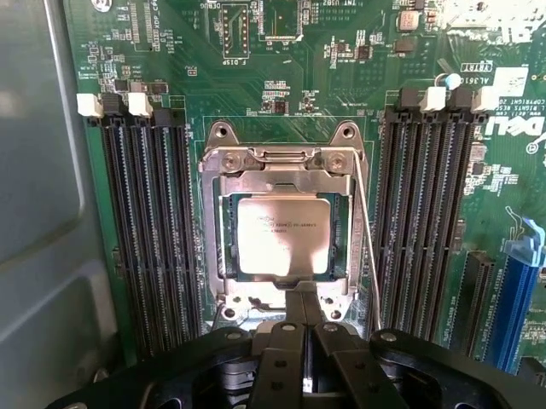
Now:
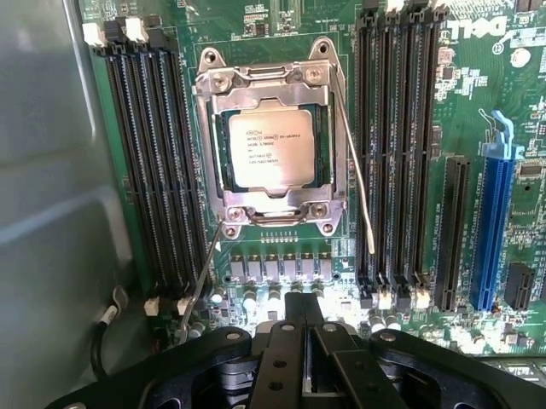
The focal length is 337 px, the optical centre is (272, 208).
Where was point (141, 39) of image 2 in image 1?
[144, 115]
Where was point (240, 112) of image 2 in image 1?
[251, 195]
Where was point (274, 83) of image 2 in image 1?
[291, 168]
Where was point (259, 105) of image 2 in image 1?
[273, 190]
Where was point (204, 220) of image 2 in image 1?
[201, 298]
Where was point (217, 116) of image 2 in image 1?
[224, 198]
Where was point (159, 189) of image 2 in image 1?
[153, 265]
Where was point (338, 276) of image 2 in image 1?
hidden
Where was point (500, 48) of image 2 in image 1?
[534, 148]
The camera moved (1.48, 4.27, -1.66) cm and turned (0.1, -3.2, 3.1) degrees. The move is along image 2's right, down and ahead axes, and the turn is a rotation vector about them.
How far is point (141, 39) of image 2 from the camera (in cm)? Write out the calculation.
Match in image 1: (144, 115)
Lens distortion: small
With the camera's turn undone = (144, 115) rotated by (-0.1, 3.2, -3.1) degrees = (160, 124)
Shift in y = 124 - 39 = 85 px
Pixels from centre = 124 - 208 = -84 px
Depth = (focal length * move down - pixels from centre * move ahead) / shift = (337 * 4.27 - (-84) * (-1.66)) / 85 = (1438.99 - 139.44) / 85 = 1299.55 / 85 = 15.3 cm
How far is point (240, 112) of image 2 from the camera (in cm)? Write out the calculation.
Match in image 1: (251, 195)
Lens distortion: small
With the camera's turn undone = (251, 195) rotated by (-0.1, 3.2, -3.1) degrees = (269, 196)
Shift in y = 196 - 112 = 84 px
Pixels from centre = 196 - 208 = -12 px
Depth = (focal length * move down - pixels from centre * move ahead) / shift = (337 * 4.27 - (-12) * (-1.66)) / 84 = (1438.99 - 19.92) / 84 = 1419.07 / 84 = 16.9 cm
